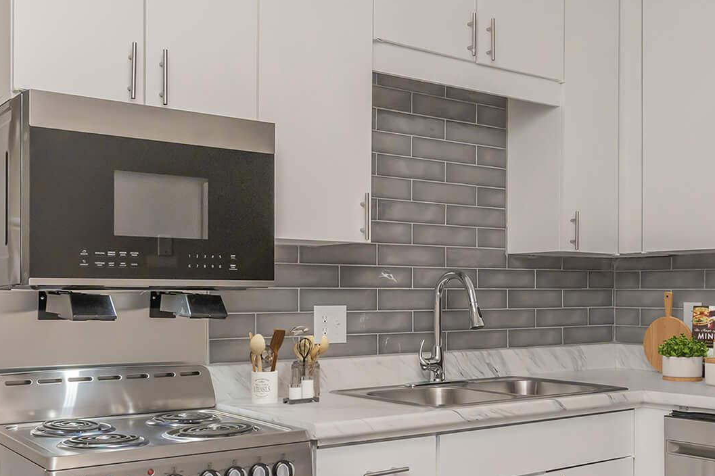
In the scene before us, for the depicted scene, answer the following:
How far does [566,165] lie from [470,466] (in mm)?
1282

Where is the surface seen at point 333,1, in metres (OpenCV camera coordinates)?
(-0.06, -0.68, 2.71)

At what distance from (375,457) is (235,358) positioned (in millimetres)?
686

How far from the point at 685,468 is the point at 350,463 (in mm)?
1125

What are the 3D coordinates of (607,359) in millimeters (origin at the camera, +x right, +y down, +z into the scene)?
(1061, 513, 3675)

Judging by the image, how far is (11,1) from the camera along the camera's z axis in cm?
224

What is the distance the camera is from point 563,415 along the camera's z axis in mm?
2612

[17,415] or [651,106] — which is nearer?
[17,415]

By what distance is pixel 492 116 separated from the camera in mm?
3460

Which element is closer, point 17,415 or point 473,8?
point 17,415

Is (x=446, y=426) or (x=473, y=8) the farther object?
(x=473, y=8)

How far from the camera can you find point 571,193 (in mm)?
3228

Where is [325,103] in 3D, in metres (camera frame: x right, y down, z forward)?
(-0.08, -0.38, 2.68)

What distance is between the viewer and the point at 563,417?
103 inches

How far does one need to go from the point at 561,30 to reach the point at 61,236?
1956 mm

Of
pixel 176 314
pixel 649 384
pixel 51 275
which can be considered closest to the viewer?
pixel 51 275

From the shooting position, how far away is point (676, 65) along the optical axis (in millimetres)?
3227

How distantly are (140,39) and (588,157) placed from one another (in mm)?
1668

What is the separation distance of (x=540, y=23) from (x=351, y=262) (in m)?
1.07

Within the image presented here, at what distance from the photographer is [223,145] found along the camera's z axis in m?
2.32

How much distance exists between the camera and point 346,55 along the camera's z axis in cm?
273

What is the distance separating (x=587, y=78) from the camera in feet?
10.8

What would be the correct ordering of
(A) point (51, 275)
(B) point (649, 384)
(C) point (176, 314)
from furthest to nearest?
(B) point (649, 384) > (C) point (176, 314) > (A) point (51, 275)
